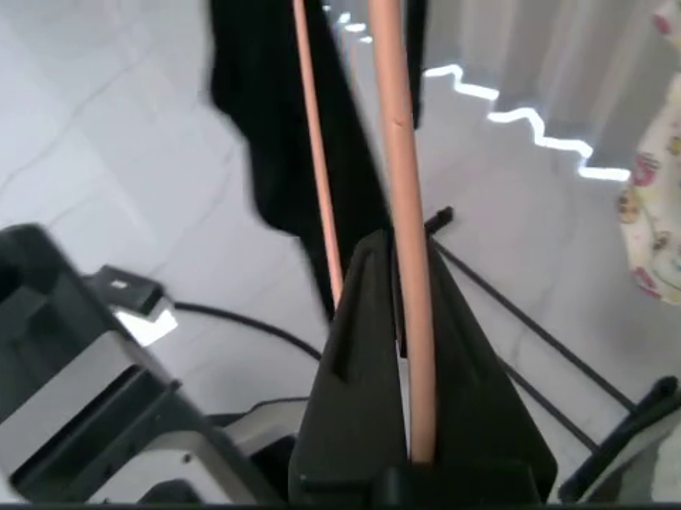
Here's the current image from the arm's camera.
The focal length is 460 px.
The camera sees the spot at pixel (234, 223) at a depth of 4.8 feet.
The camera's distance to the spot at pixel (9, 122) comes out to 6.1 feet.
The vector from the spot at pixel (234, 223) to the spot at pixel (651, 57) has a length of 4.1 feet.
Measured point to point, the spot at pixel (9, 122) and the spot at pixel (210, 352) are 4.6 feet apart.
